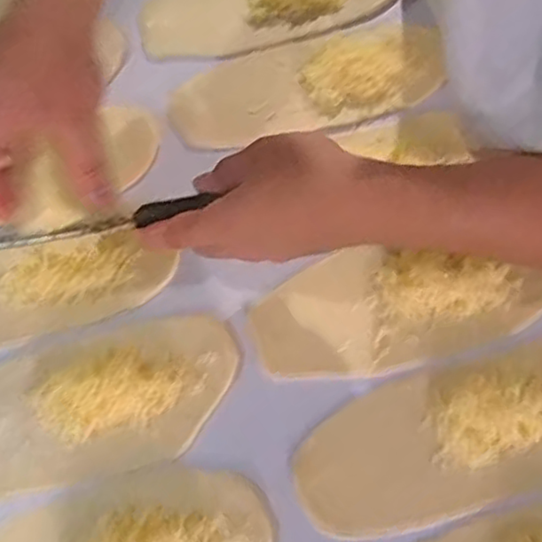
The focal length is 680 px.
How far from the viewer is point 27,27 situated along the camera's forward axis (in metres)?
0.410

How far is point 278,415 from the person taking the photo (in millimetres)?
526

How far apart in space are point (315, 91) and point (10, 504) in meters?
0.369

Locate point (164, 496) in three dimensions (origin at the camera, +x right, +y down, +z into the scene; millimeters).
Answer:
(-69, 146, 454)

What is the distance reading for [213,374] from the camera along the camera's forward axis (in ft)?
1.576

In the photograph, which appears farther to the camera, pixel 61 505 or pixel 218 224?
pixel 61 505

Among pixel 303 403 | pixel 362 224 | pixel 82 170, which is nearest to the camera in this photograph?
pixel 362 224

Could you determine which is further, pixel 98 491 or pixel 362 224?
pixel 98 491

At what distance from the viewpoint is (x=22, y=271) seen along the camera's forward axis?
497 mm

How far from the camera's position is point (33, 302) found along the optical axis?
50.7cm

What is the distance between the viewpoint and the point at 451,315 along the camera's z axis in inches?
18.70

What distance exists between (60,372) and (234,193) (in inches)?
7.32

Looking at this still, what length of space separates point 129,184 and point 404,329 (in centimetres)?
23.8

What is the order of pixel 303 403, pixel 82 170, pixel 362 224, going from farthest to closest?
pixel 303 403 > pixel 82 170 > pixel 362 224

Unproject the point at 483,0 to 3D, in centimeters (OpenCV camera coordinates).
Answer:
(11.1, -14.2, 34.7)

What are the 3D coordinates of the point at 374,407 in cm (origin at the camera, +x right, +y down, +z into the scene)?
(7.0, 9.2, 46.3)

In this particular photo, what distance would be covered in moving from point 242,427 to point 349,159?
0.242 meters

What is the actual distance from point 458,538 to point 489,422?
76 mm

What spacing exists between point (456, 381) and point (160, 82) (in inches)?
13.13

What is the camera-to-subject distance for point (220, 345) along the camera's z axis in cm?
48.7

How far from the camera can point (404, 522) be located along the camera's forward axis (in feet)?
1.419

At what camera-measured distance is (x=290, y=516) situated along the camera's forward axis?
470 millimetres

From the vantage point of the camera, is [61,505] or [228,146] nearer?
[61,505]
